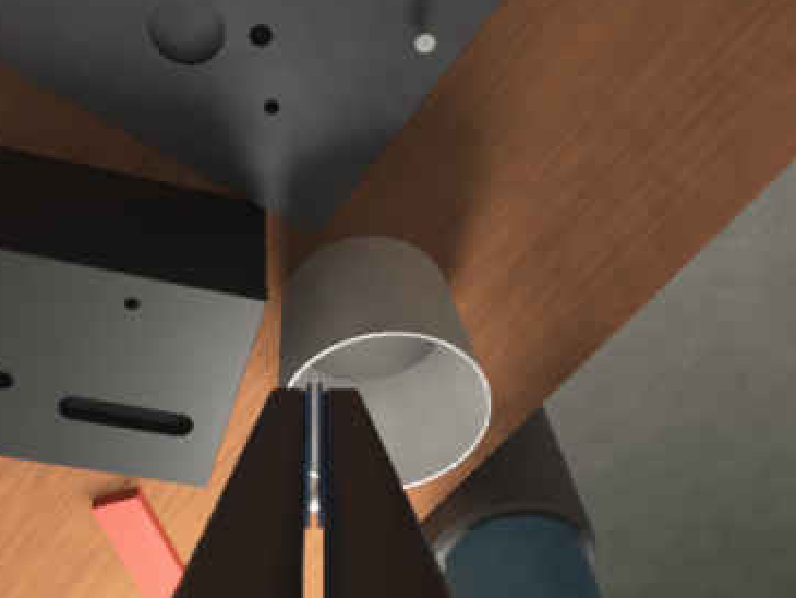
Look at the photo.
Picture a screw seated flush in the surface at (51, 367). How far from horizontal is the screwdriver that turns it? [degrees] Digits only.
90

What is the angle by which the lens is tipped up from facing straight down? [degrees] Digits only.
38

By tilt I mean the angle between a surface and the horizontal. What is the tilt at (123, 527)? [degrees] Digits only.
0

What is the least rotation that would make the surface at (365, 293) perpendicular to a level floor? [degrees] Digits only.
3

